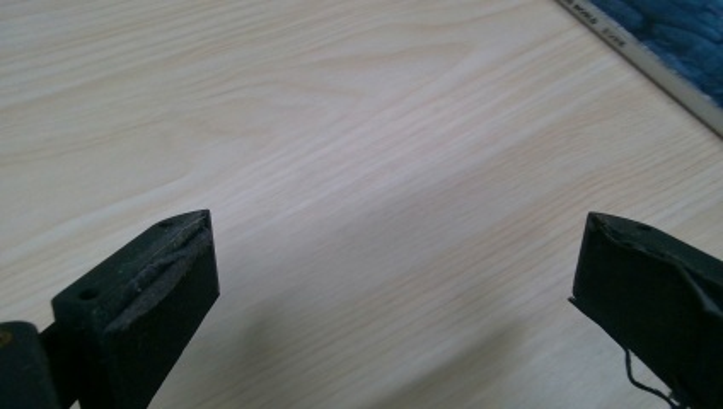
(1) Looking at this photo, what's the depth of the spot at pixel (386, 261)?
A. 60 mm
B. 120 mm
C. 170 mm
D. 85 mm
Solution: B
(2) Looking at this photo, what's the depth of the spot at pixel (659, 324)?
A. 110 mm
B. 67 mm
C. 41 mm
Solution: B
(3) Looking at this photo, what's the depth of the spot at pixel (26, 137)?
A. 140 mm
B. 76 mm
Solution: A
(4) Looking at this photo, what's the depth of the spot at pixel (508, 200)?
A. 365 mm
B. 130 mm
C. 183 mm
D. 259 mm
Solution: B
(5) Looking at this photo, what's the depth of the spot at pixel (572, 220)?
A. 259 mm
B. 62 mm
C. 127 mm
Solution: C
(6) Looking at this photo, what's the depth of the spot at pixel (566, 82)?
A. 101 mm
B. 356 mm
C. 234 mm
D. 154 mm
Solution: D
